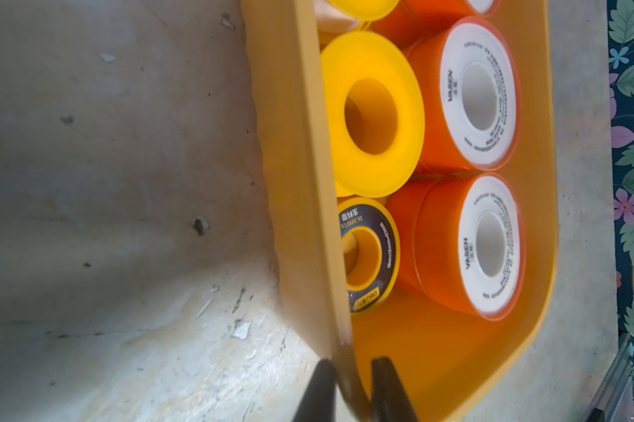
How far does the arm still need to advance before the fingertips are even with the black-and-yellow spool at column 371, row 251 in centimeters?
5.1
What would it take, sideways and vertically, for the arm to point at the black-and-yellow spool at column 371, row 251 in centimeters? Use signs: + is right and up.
0.5, 0.6
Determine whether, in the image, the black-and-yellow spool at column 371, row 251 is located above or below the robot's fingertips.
above
